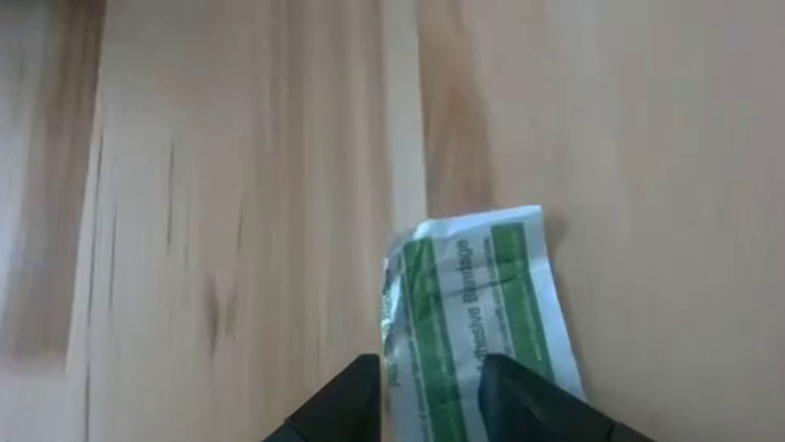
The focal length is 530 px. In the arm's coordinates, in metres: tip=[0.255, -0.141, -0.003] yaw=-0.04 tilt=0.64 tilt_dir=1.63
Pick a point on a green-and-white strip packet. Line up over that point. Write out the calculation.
Green-and-white strip packet: pixel (478, 329)
Where the gripper would land: (441, 387)
Offset right in the image ≈ 0.007 m
Offset up in the image ≈ 0.007 m
Image right, in the arm's axes = (cos(yaw), sin(yaw)) = (cos(-0.04), sin(-0.04)) = (0.999, -0.040)
Image up, in the arm's axes = (-sin(yaw), cos(yaw)) = (0.040, 0.999)
Move = offset right × image right + offset up × image up = 0.007 × (0.999, -0.040) + 0.007 × (0.040, 0.999) = (0.007, 0.007) m
Goal = tip + move = (0.255, -0.141) + (0.007, 0.007) = (0.262, -0.134) m
Distance to move = √(0.007² + 0.007²) = 0.010 m
Lined up to begin with (within 0.02 m)? 0.010 < 0.02, so yes
